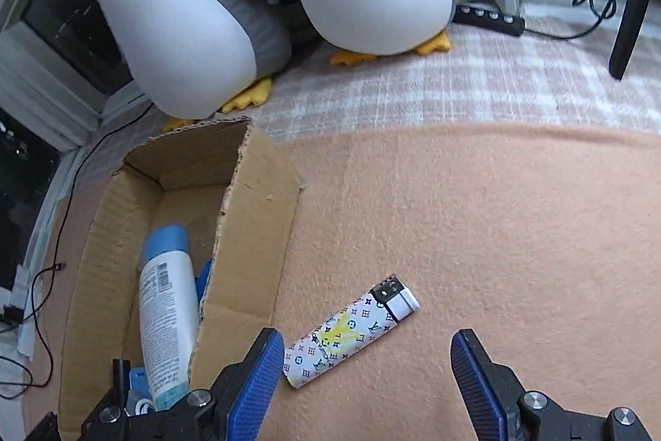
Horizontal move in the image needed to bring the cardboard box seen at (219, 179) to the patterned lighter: right.
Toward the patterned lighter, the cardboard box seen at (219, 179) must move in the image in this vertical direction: down.
